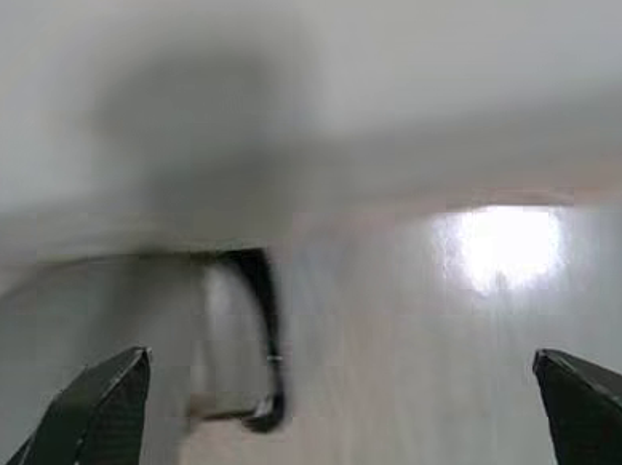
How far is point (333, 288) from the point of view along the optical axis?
597 mm

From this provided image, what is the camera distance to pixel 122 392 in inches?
3.75

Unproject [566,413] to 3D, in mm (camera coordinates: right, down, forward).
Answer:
(41, 29, 102)

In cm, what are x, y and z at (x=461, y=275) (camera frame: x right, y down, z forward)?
(13.6, 4.0, 59.1)

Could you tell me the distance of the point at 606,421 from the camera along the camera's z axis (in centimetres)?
8.8

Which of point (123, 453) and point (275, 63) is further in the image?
point (275, 63)

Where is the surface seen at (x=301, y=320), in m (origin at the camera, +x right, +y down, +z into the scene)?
(-0.009, 0.082, 0.599)

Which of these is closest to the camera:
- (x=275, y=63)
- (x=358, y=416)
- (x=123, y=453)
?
(x=123, y=453)

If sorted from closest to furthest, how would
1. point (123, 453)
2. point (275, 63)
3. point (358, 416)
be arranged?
1. point (123, 453)
2. point (275, 63)
3. point (358, 416)

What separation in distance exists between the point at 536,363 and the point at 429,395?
0.502m

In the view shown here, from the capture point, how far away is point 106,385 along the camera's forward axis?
93 millimetres

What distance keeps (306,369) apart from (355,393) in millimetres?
53

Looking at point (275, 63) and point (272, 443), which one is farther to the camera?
point (272, 443)

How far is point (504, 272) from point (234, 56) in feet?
1.551

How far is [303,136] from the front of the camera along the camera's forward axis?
0.173 meters

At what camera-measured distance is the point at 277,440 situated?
61.2 cm

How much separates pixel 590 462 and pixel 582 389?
1.1cm

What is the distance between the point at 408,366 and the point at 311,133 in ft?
1.511

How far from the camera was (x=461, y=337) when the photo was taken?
0.594 m

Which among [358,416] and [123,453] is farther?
[358,416]

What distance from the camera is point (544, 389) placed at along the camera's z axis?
111mm

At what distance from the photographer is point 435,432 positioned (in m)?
0.600

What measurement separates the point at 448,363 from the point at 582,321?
12.4 cm
